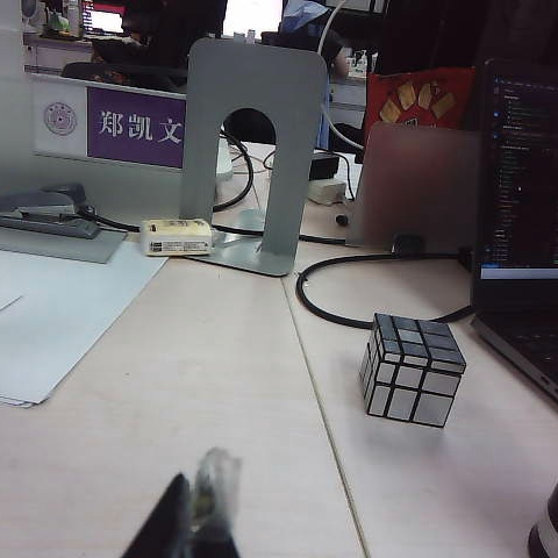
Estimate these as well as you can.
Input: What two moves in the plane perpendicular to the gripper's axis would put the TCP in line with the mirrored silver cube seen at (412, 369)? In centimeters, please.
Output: right by 12.6 cm; down by 17.1 cm
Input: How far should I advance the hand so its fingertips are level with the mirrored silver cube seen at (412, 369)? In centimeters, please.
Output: about 22.7 cm
